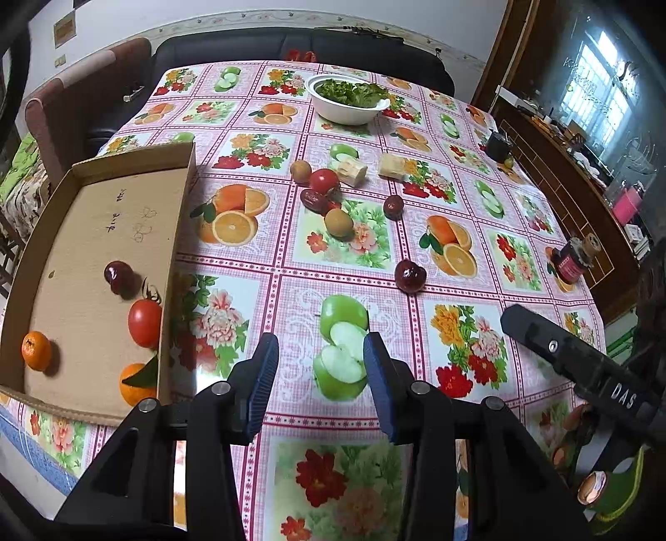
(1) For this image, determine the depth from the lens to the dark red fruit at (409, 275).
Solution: I'd estimate 0.210 metres.
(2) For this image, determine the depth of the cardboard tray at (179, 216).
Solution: I'd estimate 0.195 metres.
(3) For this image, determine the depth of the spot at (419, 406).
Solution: I'd estimate 0.070 metres.
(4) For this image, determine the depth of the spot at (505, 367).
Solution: I'd estimate 0.191 metres.
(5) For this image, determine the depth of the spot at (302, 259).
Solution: I'd estimate 0.229 metres.
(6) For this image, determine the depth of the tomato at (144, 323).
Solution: I'd estimate 0.143 metres.
